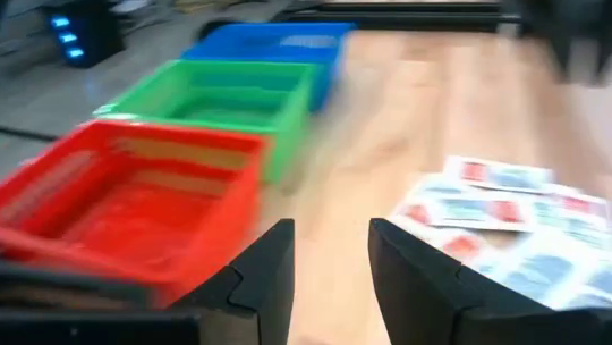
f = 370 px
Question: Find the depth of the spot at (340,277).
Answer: approx. 21.3 cm

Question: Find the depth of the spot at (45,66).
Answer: approx. 320.7 cm

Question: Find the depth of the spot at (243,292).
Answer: approx. 6.3 cm

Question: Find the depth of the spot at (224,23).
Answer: approx. 48.3 cm

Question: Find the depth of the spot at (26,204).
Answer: approx. 23.2 cm

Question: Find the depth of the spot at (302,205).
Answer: approx. 26.3 cm

